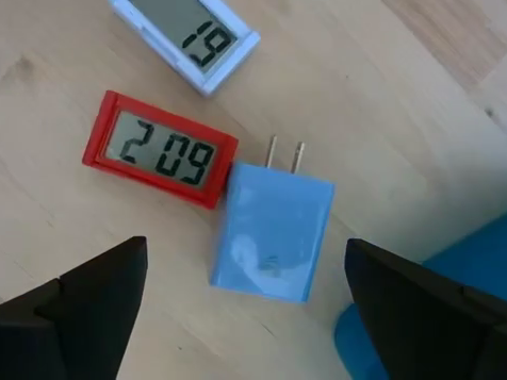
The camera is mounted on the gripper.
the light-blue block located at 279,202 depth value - 5.7 inches
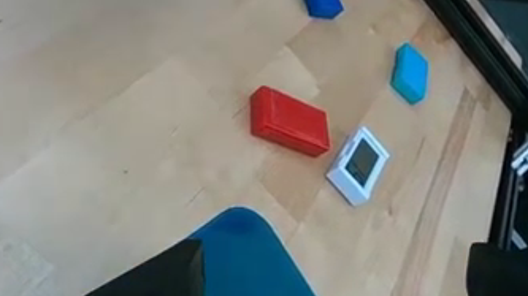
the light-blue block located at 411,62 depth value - 21.4 inches
